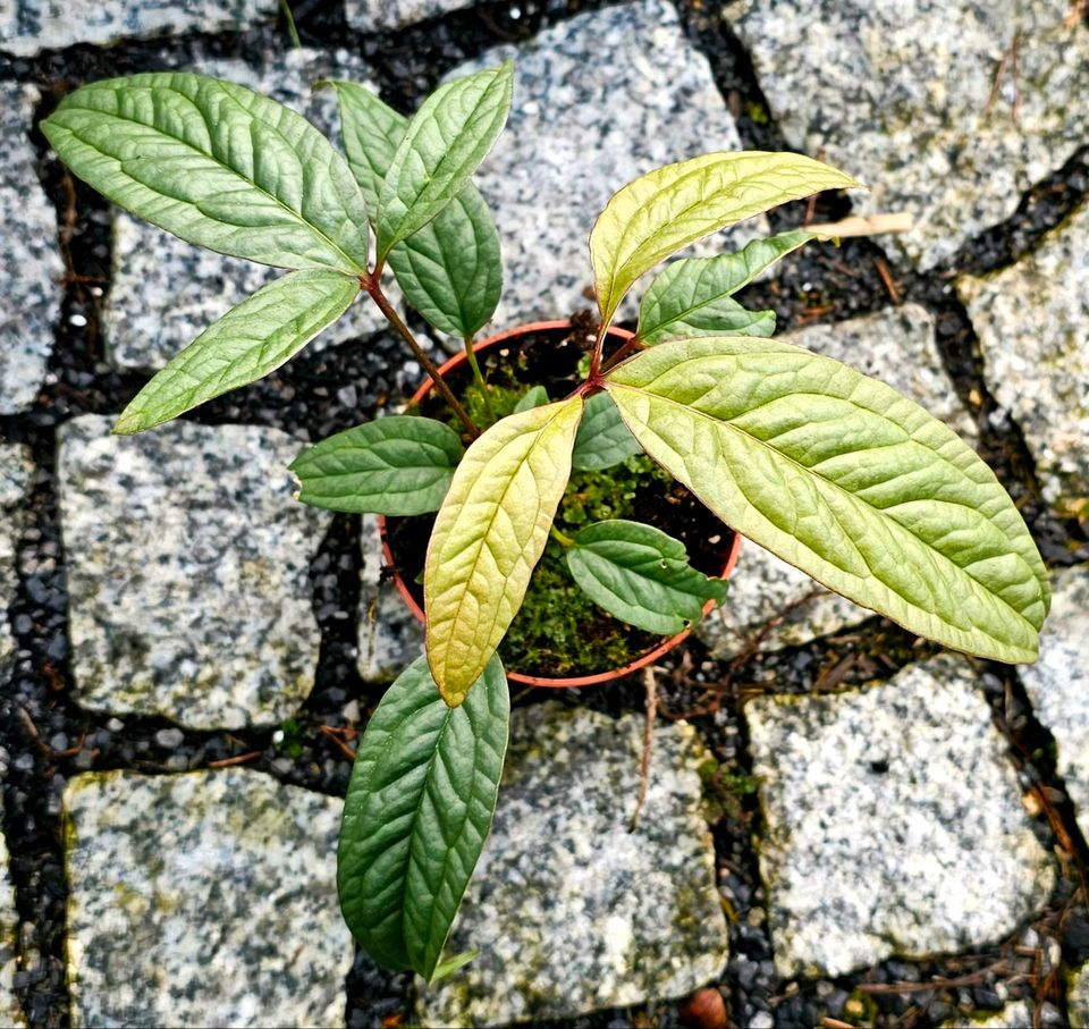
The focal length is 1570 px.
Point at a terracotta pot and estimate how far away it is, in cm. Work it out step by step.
Pixel: (517, 675)
Edge pixels: (473, 348), (609, 679)
Apparent size = sqrt((609 - 473)**2 + (679 - 348)**2) = 358 px
True size ~ 12.0 cm
Depth = focal length * true size / apparent size = 1570 * 12.0 / 358 = 52.6 cm
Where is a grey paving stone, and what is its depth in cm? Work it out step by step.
Pixel: (785, 583)
Edge pixels: (734, 655), (921, 308)
Apparent size = sqrt((921 - 734)**2 + (655 - 308)**2) = 394 px
True size ~ 14.8 cm
Depth = focal length * true size / apparent size = 1570 * 14.8 / 394 = 59.0 cm
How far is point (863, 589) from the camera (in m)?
0.353
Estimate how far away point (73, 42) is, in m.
0.585
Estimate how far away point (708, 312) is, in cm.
45.5
